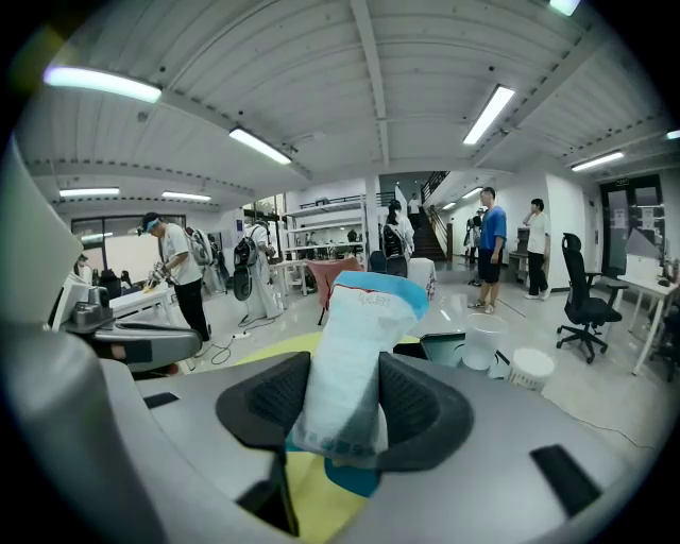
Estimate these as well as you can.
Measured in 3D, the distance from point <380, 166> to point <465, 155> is 7 ft.
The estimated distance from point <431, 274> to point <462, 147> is 9 ft.
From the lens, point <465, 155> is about 9 ft away.
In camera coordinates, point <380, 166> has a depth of 11 ft.
